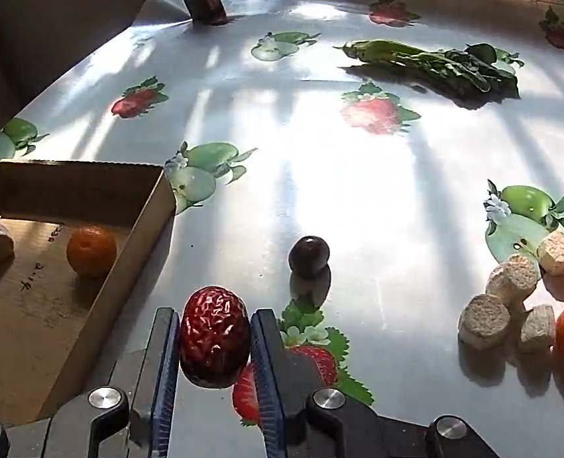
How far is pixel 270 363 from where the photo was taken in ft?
0.313

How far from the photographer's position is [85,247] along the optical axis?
24.7 cm

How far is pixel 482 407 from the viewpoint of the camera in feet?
0.601

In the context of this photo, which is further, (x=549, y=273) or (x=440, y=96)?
(x=440, y=96)

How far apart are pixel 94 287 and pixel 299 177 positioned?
6.74 inches

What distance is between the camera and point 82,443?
0.060 m

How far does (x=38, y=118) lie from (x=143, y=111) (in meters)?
0.147

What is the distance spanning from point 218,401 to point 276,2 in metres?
0.583

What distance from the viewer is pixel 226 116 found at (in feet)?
1.243

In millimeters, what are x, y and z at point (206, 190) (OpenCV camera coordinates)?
(-59, -30, 313)

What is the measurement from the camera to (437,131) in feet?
1.077

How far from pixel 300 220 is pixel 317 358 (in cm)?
10.1

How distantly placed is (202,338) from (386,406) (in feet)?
0.422

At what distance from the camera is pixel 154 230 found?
27.3cm

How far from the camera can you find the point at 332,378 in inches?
8.13

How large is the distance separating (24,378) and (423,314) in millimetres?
251

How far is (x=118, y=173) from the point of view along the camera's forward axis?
29.3 cm

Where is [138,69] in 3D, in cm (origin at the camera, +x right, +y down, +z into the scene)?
(-18.8, -21.6, 49.3)

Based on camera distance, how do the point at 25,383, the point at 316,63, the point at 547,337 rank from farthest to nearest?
1. the point at 316,63
2. the point at 25,383
3. the point at 547,337

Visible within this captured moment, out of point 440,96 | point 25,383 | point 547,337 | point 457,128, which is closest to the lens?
point 547,337

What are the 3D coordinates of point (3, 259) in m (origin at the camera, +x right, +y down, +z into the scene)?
(-0.227, 0.027, 0.278)

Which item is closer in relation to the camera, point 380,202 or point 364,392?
point 364,392

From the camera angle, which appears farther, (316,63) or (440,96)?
(316,63)
